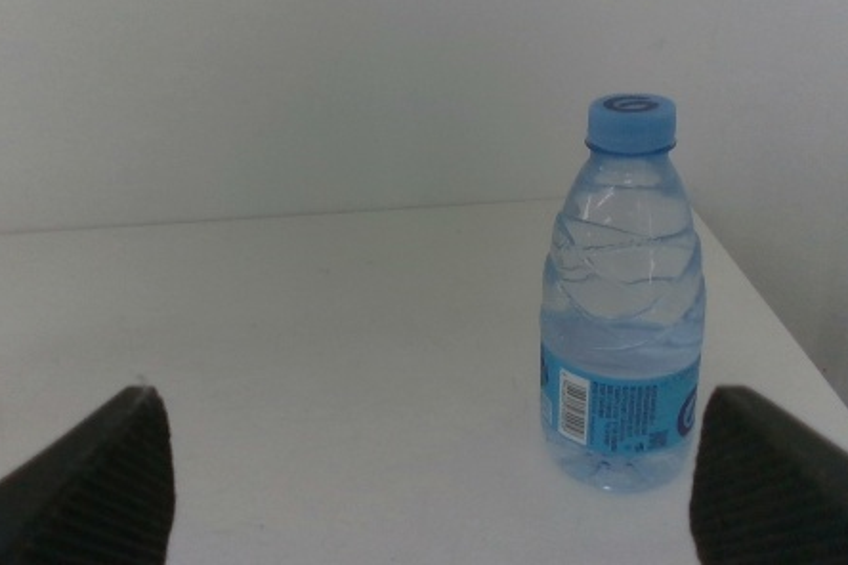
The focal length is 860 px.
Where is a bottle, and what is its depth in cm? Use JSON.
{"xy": [623, 304], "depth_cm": 33.6}
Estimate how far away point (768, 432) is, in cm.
9.9
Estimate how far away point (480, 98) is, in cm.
62.5
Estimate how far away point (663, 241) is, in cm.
33.0
